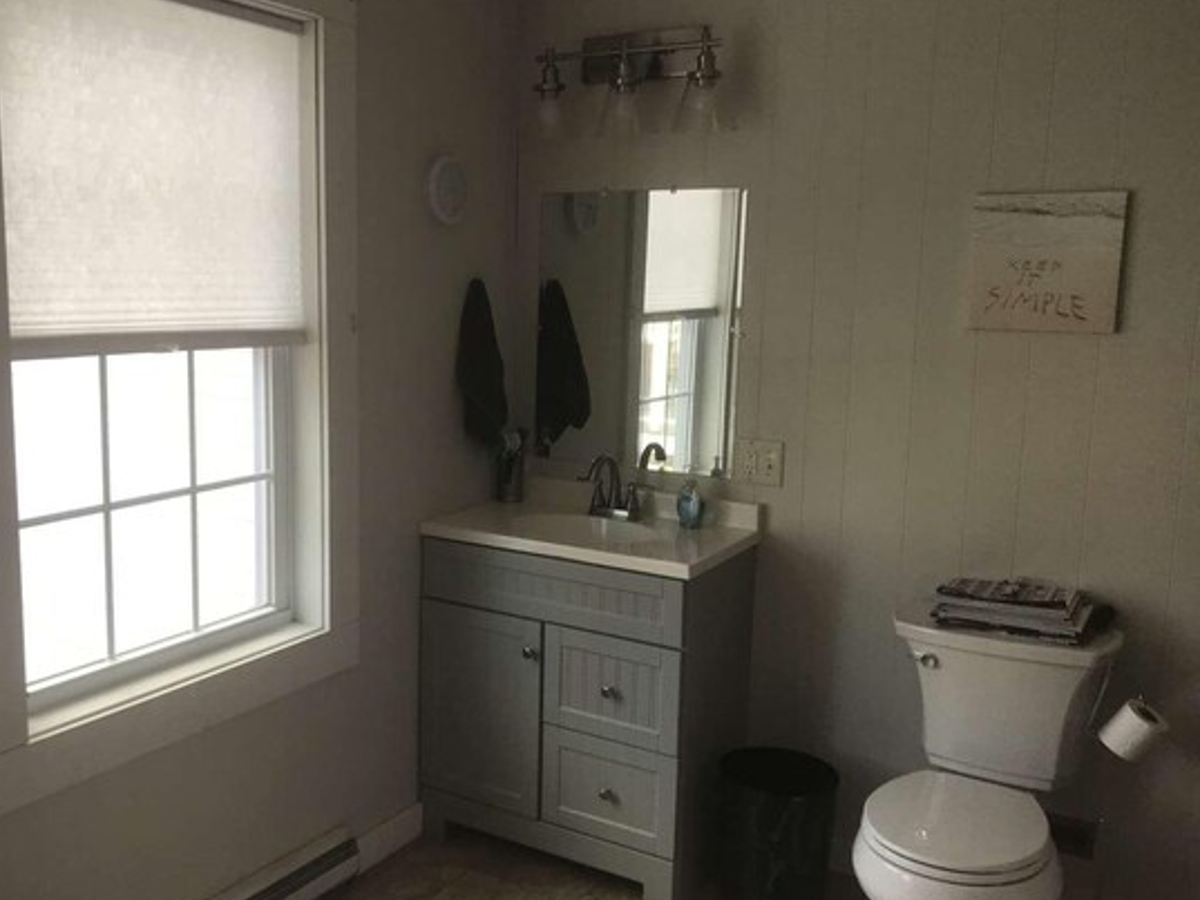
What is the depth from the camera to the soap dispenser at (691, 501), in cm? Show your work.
Edges: (689, 480), (693, 529)
True size across the view ≈ 12.8 cm
Apparent size = sqrt((693 - 689)^2 + (529 - 480)^2) = 49 px
Focal length ≈ 1170 px
Distance = focal length * true size / apparent size = 1170 * 12.8 / 49 = 305.6 cm
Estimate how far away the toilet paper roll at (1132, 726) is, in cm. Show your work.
Edges: (1153, 707), (1110, 753)
True size across the view ≈ 12.8 cm
Apparent size = sqrt((1153 - 1110)^2 + (753 - 707)^2) = 63 px
Distance = focal length * true size / apparent size = 1170 * 12.8 / 63 = 237.7 cm
